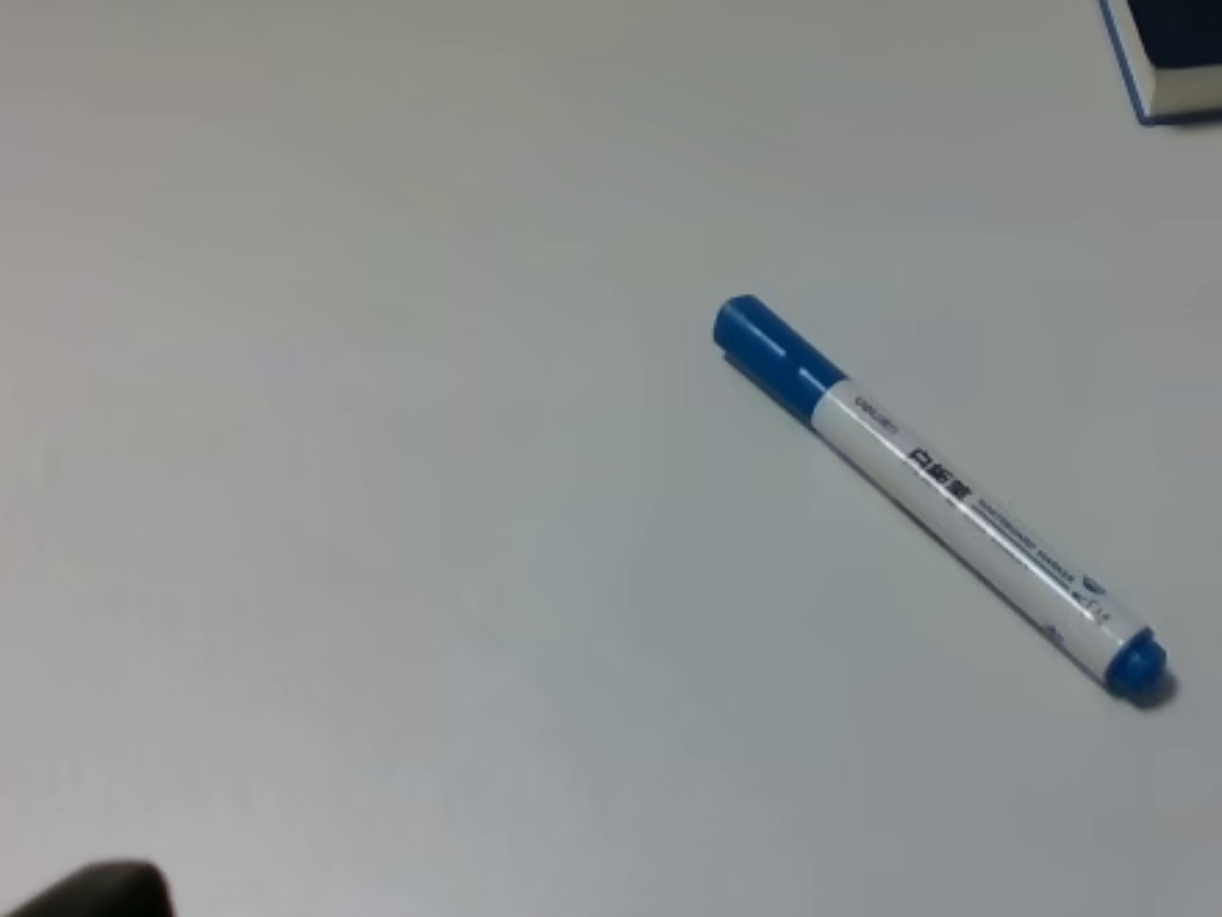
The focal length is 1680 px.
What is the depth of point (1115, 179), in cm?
45.6
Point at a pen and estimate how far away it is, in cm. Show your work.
Position in the image: (1006, 554)
Opposite edges: (724, 306), (1161, 687)
Apparent span = sqrt((1161 - 724)**2 + (687 - 306)**2) = 580 px
Real span ~ 14.0 cm
Depth = focal length * real span / apparent span = 1680 * 14.0 / 580 = 40.6 cm
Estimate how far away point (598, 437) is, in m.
0.408
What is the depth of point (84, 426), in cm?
40.5
